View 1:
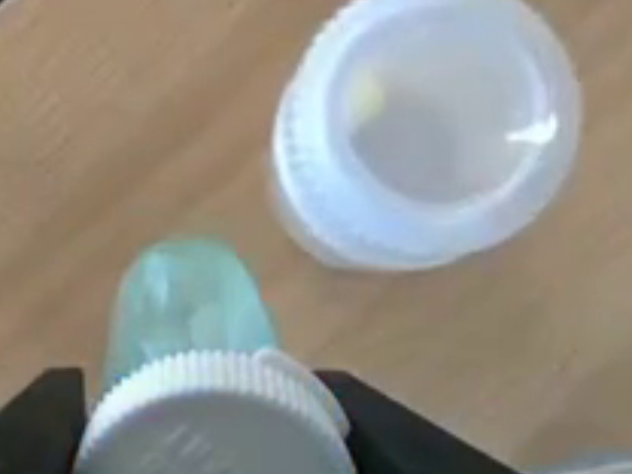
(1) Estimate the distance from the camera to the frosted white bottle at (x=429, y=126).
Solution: about 0.112 meters
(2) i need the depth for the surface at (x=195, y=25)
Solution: about 0.172 meters
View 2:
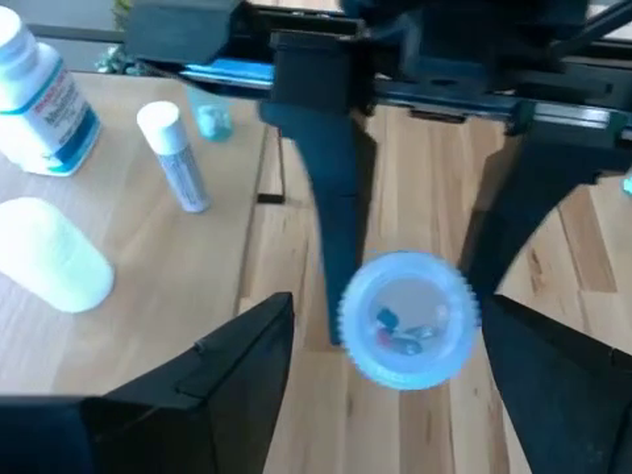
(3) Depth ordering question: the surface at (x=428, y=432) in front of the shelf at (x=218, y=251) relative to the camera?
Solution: no
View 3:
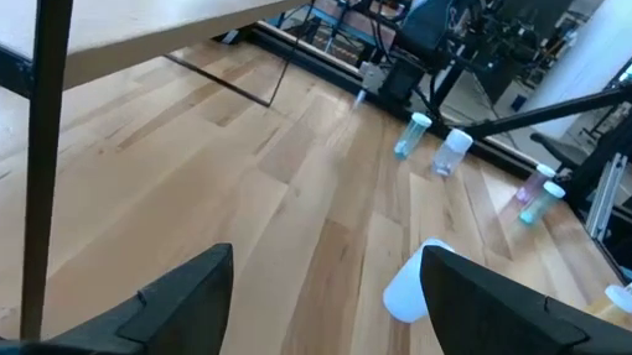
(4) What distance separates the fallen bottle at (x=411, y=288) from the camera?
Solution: about 0.291 meters
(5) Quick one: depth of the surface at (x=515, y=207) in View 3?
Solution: about 0.604 meters
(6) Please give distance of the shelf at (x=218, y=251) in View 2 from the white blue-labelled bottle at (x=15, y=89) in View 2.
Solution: about 0.130 meters
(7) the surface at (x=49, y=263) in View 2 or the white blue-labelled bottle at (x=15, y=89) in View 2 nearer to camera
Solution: the surface at (x=49, y=263) in View 2
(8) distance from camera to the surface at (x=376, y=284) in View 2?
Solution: about 0.105 meters
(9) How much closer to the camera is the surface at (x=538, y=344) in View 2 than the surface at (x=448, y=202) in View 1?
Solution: 0.036 meters
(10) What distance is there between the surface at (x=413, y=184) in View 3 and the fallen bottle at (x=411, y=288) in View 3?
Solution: about 0.242 meters
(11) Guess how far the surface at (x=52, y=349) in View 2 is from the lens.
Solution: about 0.228 meters
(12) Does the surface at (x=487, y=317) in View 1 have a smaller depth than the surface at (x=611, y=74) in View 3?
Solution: yes
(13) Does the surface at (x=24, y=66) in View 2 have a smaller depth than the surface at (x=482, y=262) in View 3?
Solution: yes
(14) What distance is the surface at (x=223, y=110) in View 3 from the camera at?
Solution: about 0.463 meters
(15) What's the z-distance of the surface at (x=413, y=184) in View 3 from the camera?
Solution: about 0.517 meters
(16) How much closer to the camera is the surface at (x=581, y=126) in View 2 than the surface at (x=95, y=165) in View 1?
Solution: 0.049 meters
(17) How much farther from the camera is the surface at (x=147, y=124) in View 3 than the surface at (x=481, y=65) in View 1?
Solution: 0.261 meters
